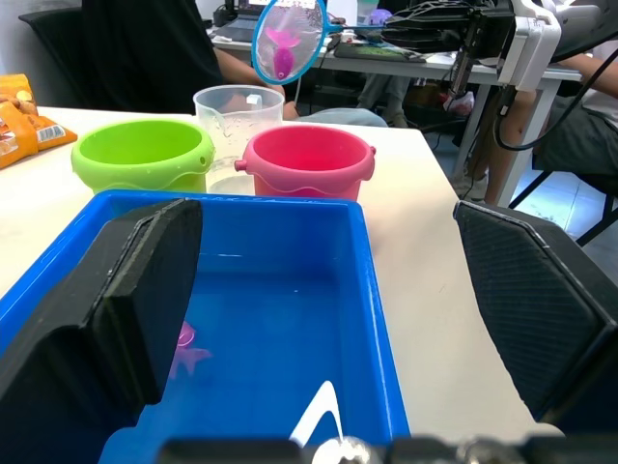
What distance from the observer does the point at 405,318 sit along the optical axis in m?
0.30

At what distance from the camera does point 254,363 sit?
0.774ft

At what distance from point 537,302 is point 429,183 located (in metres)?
0.42

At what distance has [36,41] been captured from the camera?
790 millimetres

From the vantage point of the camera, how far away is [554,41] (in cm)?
30.3

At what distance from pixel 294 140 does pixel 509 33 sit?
214mm

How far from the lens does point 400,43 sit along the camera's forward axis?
1.165ft

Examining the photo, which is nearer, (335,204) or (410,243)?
(335,204)

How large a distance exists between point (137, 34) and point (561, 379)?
0.97 m

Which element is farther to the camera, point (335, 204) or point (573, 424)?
point (335, 204)

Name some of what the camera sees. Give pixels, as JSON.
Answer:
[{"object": "clear cup", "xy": [238, 108]}]

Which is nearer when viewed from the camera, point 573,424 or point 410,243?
point 573,424

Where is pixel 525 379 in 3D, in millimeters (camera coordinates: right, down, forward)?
(41, 28, 71)

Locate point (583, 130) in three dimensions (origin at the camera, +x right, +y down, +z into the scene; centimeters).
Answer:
(87.4, -32.0, 117.4)

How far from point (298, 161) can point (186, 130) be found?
4.49 inches

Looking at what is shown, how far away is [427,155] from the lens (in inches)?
20.89

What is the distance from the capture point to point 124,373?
62mm

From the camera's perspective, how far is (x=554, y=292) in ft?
0.21
